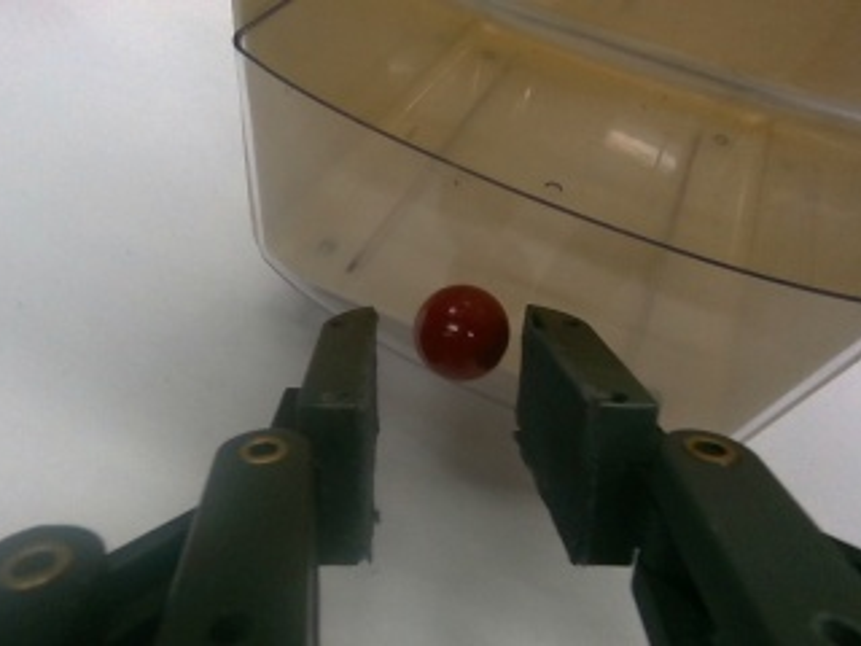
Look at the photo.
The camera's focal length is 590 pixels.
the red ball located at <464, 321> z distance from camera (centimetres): 8.4
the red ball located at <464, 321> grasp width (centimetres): 1.4
